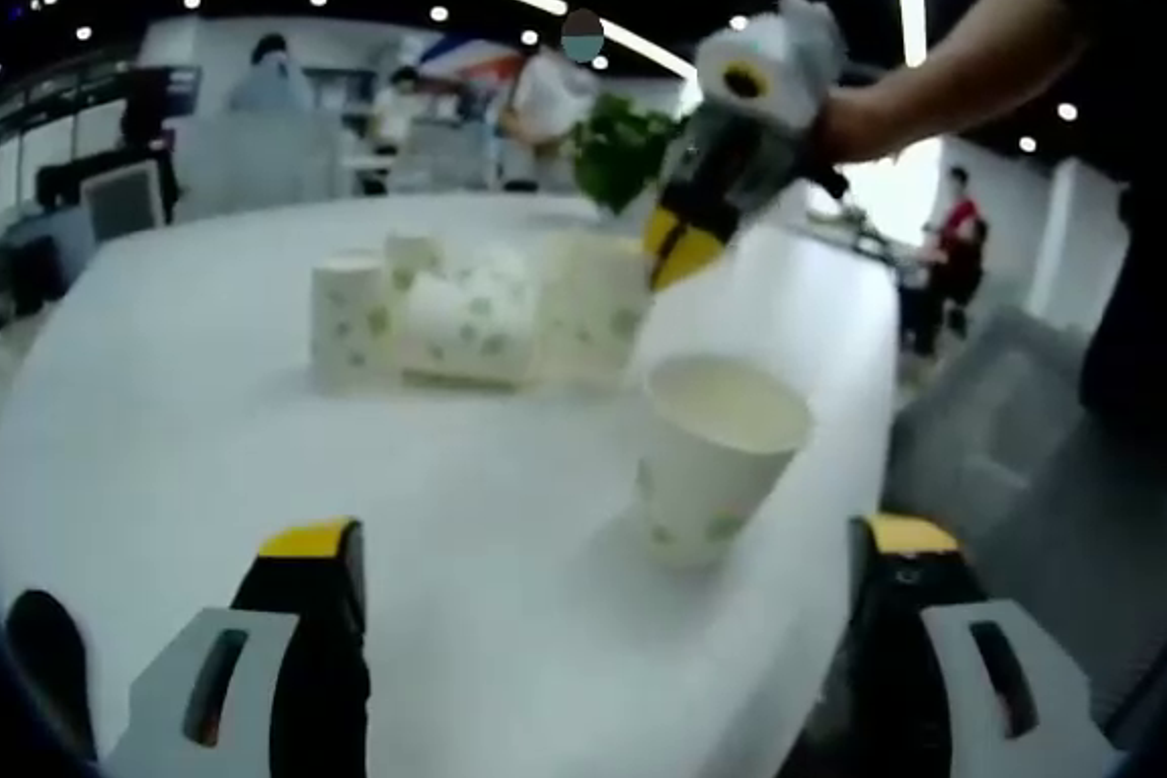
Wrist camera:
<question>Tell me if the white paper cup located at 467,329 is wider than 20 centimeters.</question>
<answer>no</answer>
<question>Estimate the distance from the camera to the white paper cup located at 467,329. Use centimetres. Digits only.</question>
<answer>26.3</answer>
